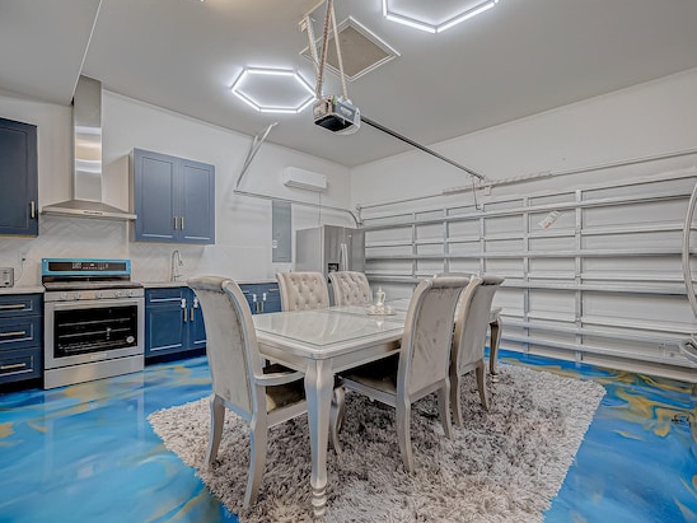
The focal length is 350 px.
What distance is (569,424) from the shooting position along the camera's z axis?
2.38 m

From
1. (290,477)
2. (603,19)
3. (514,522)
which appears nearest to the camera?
(514,522)

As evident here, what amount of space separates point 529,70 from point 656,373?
326 cm

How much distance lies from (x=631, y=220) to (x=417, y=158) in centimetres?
306

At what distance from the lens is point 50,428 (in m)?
2.40

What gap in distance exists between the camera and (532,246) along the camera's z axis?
4.29 meters

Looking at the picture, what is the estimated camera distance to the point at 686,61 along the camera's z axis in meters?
3.22

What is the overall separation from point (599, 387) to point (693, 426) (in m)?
0.90

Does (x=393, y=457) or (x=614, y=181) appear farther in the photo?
(x=614, y=181)

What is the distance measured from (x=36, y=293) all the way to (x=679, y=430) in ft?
16.8

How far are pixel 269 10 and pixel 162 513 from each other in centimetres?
319

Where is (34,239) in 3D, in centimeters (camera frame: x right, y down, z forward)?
(-313, -21, 352)

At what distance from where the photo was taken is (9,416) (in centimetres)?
256

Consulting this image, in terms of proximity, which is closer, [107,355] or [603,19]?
[603,19]

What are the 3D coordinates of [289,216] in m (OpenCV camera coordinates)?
(-0.97, -0.74, 5.78)

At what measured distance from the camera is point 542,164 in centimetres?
432

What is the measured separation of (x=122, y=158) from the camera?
159 inches

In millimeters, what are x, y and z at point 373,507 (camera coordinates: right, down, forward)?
(115, 1122, 1573)

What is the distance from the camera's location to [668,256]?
3401 mm

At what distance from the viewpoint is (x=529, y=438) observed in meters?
2.19

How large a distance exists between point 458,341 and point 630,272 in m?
2.62

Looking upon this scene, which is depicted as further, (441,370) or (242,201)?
(242,201)

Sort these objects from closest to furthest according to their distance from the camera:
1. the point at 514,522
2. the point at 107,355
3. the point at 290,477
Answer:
the point at 514,522 < the point at 290,477 < the point at 107,355
